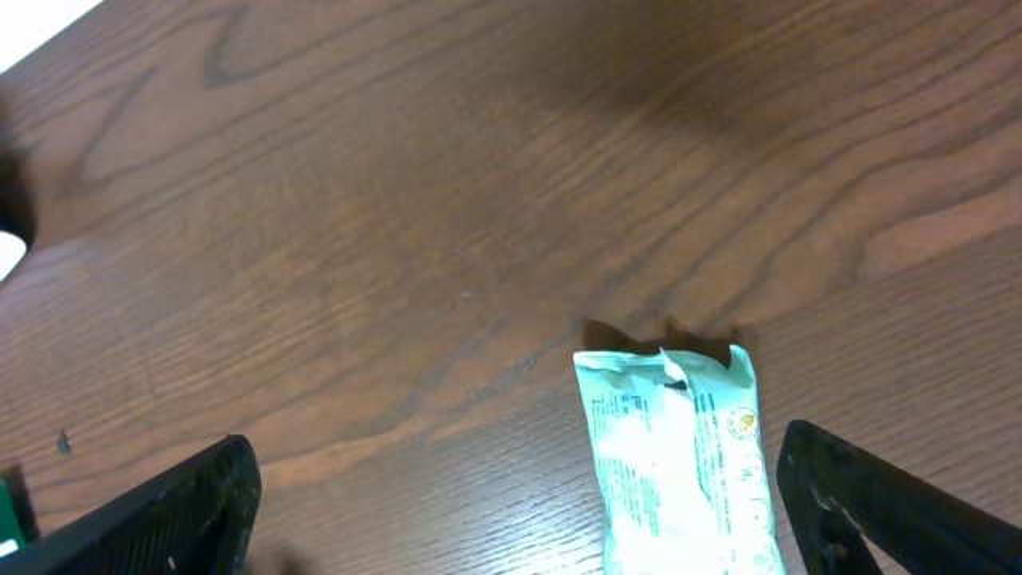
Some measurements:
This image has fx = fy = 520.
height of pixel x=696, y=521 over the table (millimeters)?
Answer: 24 mm
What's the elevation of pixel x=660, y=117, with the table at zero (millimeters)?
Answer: 0 mm
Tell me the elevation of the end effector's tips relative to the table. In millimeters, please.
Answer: 165 mm
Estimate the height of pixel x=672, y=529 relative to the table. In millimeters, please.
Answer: 23 mm
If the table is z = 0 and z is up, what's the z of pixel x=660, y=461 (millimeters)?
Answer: 24 mm
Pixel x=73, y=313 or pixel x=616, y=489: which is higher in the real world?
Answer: Pixel x=616, y=489
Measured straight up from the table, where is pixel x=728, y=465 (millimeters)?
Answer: 27 mm
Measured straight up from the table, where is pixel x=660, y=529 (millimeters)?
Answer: 23 mm
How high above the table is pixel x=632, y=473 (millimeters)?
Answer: 23 mm
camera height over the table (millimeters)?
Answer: 257 mm
